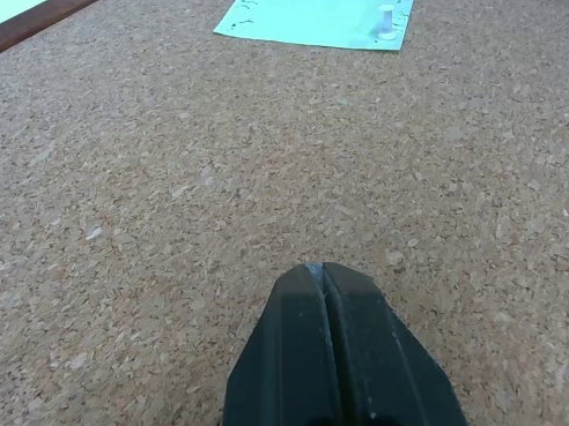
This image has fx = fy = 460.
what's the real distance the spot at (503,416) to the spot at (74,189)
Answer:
Roughly 12.0 cm.
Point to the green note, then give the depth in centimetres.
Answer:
(315,16), 19.4 cm
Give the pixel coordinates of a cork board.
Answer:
(141,188)
